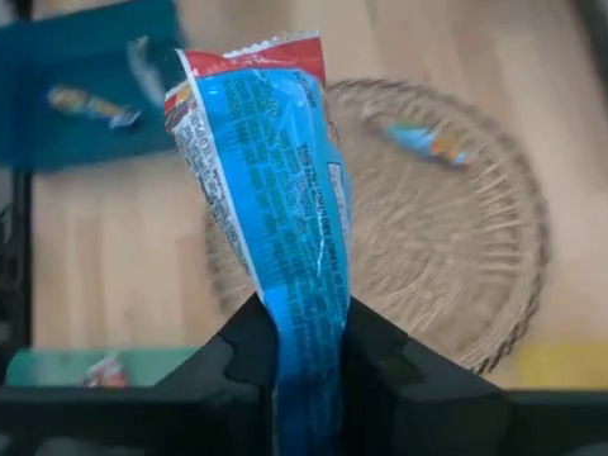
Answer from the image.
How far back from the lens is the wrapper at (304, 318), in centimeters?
The camera is 8.0 centimeters from the wrapper at (304, 318).

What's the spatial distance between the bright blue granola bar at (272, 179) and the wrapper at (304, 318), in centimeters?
About 2.8 centimeters apart.

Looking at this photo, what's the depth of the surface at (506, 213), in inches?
It's 18.6 inches away.

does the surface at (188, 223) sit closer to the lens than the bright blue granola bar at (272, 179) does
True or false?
False

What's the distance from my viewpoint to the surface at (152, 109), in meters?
Around 0.516 meters.

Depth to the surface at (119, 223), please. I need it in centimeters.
48.9 centimeters from the camera.

